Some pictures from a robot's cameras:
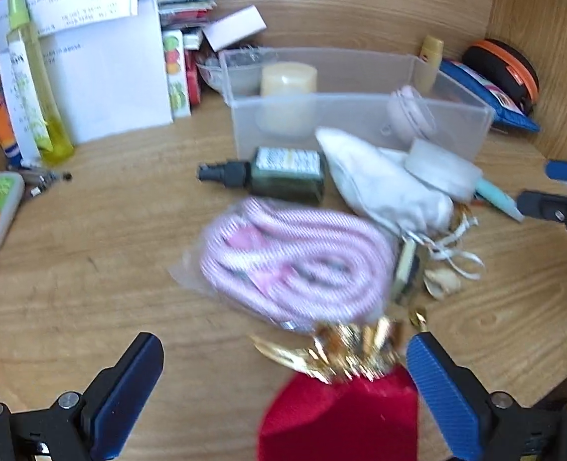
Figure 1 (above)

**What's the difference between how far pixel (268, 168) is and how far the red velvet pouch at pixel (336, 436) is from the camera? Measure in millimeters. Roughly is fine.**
Roughly 100 mm

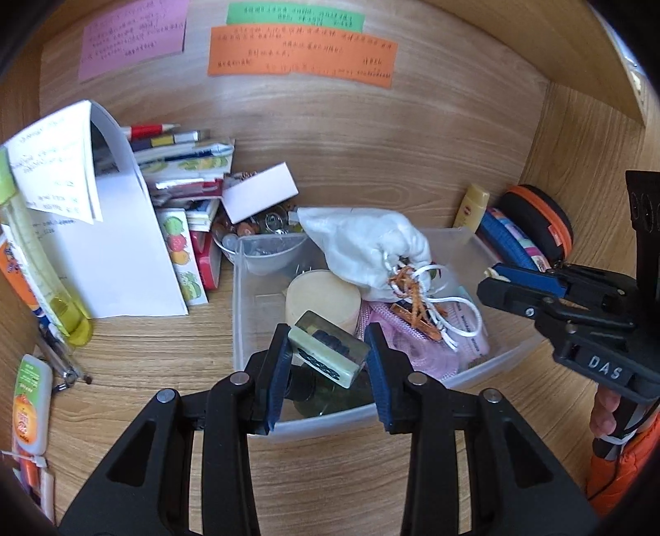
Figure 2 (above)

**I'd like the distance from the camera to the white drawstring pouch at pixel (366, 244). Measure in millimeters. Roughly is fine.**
Roughly 152 mm

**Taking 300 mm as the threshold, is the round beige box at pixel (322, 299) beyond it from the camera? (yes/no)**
No

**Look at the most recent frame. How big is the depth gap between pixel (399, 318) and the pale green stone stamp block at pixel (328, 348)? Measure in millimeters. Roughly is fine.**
Roughly 89 mm

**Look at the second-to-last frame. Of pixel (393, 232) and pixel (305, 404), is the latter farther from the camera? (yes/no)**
No

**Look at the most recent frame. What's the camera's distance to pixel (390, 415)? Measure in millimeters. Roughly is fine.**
Roughly 65 mm

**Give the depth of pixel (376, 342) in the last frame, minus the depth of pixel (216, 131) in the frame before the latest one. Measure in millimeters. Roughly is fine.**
-217 mm

